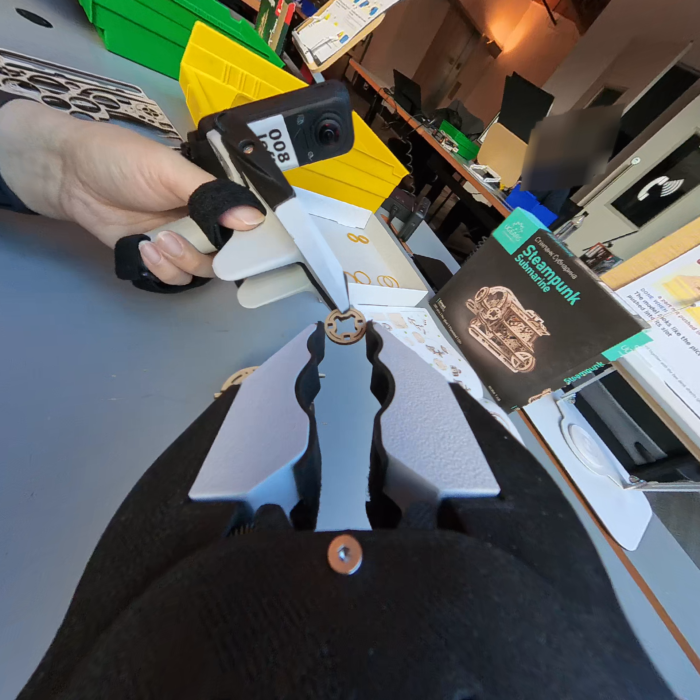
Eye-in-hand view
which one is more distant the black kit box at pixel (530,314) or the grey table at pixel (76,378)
The black kit box
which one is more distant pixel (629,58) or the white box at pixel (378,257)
Pixel (629,58)
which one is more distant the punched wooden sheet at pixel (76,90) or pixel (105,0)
Pixel (105,0)
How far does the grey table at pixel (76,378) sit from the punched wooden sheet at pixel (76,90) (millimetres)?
366 millimetres
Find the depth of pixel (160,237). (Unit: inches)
6.9 inches
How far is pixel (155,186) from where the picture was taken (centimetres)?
16.7 centimetres
